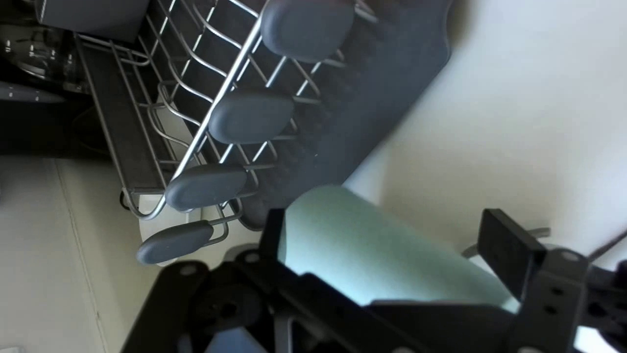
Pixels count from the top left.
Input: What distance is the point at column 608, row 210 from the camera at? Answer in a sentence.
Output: The camera is separated from the point at column 608, row 210 by 7.2 in.
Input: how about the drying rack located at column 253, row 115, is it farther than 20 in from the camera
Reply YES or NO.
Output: NO
